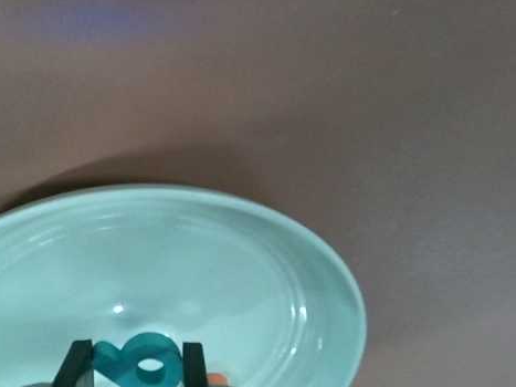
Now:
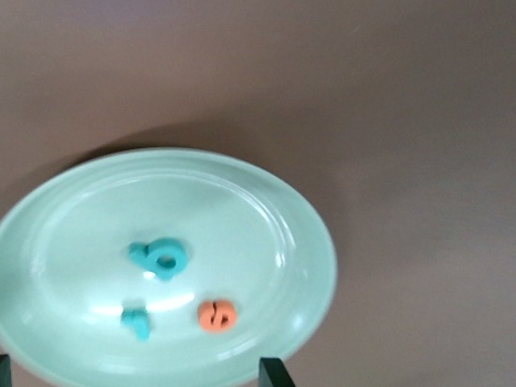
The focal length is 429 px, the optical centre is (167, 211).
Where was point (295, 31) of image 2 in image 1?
[316, 12]
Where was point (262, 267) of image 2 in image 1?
[263, 330]
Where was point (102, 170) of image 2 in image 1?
[41, 218]
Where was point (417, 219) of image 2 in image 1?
[451, 259]
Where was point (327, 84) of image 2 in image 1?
[355, 89]
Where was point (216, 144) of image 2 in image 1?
[203, 174]
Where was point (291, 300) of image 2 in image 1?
[301, 370]
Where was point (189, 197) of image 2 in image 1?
[168, 248]
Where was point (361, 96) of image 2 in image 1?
[398, 105]
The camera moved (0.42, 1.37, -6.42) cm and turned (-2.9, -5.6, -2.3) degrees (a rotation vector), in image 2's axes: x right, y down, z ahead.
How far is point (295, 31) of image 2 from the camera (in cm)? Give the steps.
Same point in image 1: (316, 12)
Lens distortion: small
Without the rotation = (316, 12) rotated by (2.9, 5.6, 2.3) degrees = (378, -17)
Shift in x = 378 − 295 = 83 px
Pixels from centre = 378 − 167 = 211 px
Depth = (focal length × move right − pixels from centre × move ahead) ÷ shift = (429 × 0.42 − 211 × (-6.42)) ÷ 83 = (180.18 − (-1354.62)) ÷ 83 = 1534.8 ÷ 83 = 18.5 cm
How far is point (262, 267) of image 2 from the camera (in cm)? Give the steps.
Same point in image 1: (263, 330)
Lens distortion: small
Without the rotation = (263, 330) rotated by (2.9, 5.6, 2.3) degrees = (302, 314)
Shift in y = 314 − 267 = 47 px
Pixels from centre = 314 − 211 = 103 px
Depth = (focal length × move down − pixels from centre × move ahead) ÷ shift = (429 × 1.37 − 103 × (-6.42)) ÷ 47 = (587.73 − (-661.26)) ÷ 47 = 1248.99 ÷ 47 = 26.6 cm
